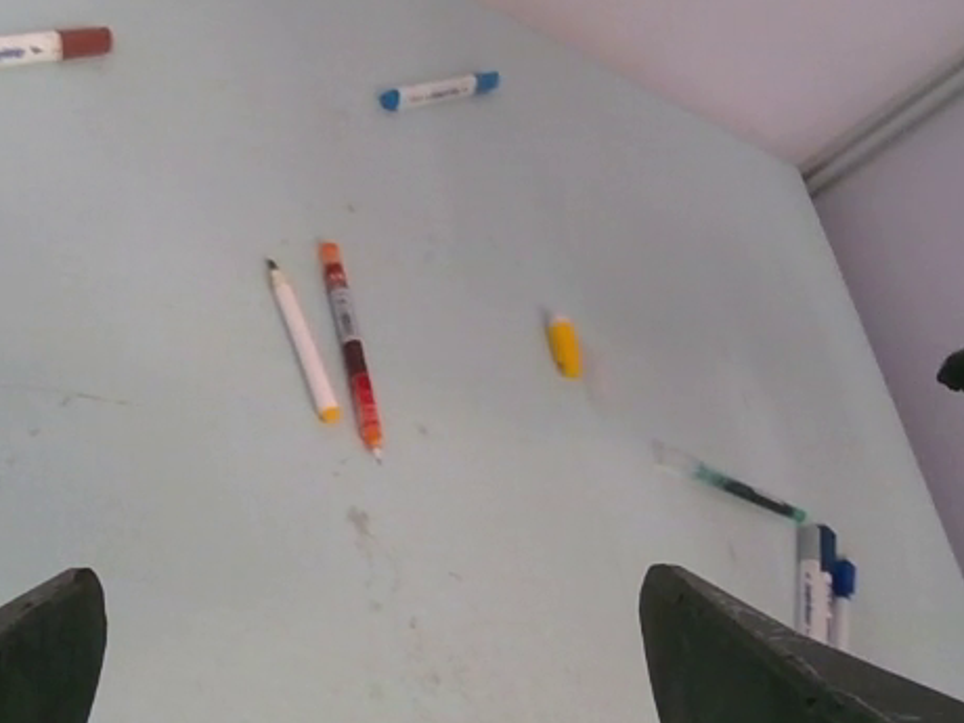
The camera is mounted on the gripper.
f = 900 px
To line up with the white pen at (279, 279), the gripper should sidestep left.
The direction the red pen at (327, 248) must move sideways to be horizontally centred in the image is right.
